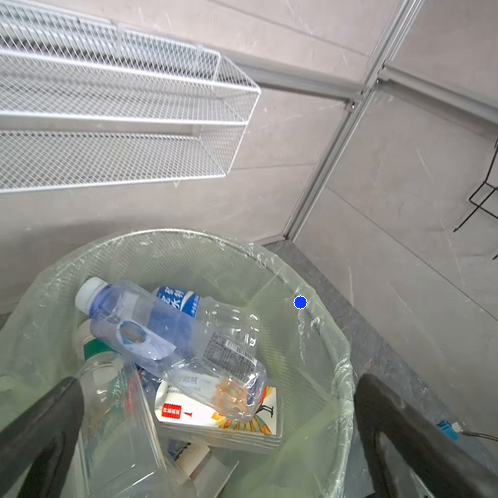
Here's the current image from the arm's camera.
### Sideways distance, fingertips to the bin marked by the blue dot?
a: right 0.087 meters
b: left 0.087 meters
a

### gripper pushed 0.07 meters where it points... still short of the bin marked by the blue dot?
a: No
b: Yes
b

